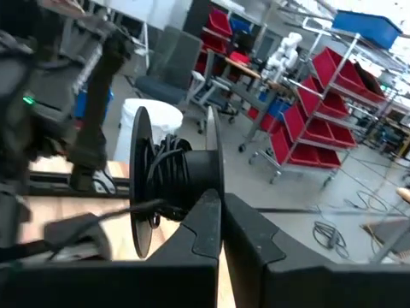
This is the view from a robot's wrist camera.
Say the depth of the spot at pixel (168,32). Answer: About 3.01 m.
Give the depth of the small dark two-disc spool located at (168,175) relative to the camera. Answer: I'd say 0.12 m.
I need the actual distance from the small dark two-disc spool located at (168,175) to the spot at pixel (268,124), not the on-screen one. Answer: Around 3.59 m.
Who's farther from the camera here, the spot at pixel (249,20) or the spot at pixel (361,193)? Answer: Looks like the spot at pixel (249,20).
